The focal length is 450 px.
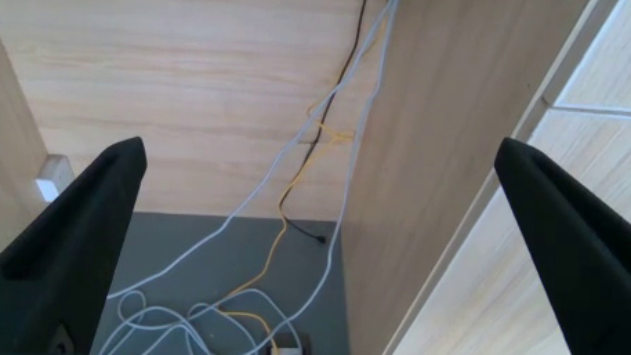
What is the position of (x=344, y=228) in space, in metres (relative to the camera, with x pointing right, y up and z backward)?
(0.073, -0.132, -1.189)

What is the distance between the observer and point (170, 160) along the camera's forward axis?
109.7cm

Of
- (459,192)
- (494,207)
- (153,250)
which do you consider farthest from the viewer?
(153,250)

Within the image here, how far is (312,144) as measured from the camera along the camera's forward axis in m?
1.065

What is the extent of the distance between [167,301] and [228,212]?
0.906ft

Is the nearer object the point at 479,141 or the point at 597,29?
the point at 597,29

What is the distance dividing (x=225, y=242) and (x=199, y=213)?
0.387 ft

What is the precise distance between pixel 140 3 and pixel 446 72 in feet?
1.825

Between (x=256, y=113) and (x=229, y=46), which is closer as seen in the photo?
(x=229, y=46)

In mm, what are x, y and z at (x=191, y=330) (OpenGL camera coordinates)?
(-280, -347, -1045)

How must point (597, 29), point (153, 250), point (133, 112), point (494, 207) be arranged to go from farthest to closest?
point (153, 250)
point (133, 112)
point (494, 207)
point (597, 29)

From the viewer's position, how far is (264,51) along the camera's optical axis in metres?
0.893

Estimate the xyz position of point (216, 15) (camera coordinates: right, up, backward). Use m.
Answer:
(-0.181, 0.293, -0.839)

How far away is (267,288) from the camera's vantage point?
1.125 meters

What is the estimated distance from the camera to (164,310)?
1.065 metres

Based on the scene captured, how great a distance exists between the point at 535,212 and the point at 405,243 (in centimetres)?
62.4

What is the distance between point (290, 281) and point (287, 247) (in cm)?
9.0

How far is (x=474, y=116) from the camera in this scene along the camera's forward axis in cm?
51.9

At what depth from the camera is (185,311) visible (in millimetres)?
1072

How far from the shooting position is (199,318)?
1.067 m

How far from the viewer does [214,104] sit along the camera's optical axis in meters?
0.981

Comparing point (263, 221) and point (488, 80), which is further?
point (263, 221)

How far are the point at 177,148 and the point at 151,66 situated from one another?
0.725ft
